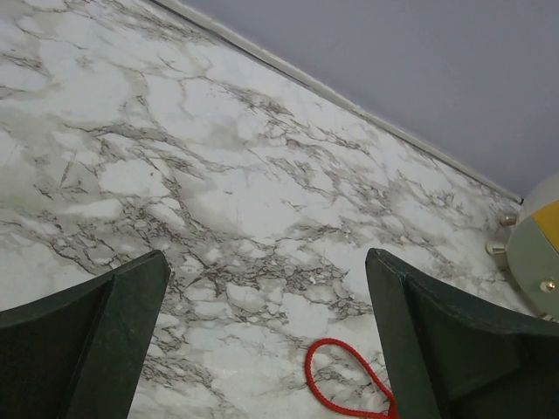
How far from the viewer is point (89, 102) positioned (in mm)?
315

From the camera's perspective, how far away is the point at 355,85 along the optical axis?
1.883ft

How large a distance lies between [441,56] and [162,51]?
1.332 ft

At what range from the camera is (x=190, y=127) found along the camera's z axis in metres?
0.366

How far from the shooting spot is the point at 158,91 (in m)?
0.365

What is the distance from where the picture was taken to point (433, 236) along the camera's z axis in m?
0.530

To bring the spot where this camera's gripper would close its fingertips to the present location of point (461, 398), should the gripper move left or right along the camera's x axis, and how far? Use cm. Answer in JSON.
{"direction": "right", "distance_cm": 4.6}

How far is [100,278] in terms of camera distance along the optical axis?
106 mm

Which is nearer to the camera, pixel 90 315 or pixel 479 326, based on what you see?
pixel 479 326

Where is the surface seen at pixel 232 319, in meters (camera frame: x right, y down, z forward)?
(-0.043, 0.091, 0.297)

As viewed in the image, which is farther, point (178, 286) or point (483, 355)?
point (178, 286)

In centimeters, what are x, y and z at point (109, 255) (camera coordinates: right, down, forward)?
(-13.5, 3.2, 26.6)

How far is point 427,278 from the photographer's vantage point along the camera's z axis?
0.352ft

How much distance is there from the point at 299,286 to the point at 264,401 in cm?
11.2

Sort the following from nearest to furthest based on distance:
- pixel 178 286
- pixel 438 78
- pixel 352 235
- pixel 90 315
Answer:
pixel 90 315 < pixel 178 286 < pixel 352 235 < pixel 438 78

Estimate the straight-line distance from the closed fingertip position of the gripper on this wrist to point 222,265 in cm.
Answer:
17.4

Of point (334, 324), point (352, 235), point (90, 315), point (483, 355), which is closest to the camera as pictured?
point (483, 355)

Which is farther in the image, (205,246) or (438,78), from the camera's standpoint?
(438,78)

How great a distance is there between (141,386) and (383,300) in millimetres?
198

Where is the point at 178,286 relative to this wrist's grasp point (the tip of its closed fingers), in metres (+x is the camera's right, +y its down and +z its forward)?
(-0.079, 0.042, 0.135)

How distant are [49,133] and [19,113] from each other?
0.086ft

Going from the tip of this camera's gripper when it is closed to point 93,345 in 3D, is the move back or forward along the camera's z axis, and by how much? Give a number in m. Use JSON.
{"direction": "back", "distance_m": 0.058}

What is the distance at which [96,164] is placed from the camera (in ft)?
0.959

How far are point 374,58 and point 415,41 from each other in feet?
0.203

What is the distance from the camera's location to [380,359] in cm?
36.5

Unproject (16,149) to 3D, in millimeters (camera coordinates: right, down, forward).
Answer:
(-207, -50, 263)

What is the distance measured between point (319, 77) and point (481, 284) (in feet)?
1.395
